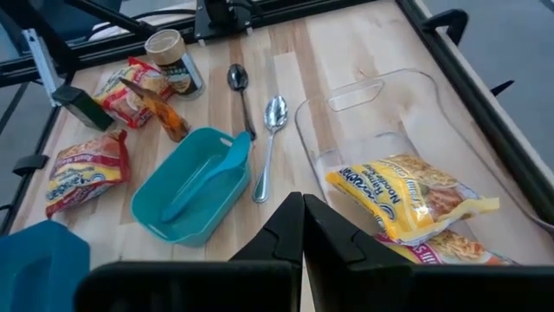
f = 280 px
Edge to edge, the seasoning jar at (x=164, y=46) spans 0.055 meters.
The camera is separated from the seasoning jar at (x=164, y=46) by 0.455 meters.
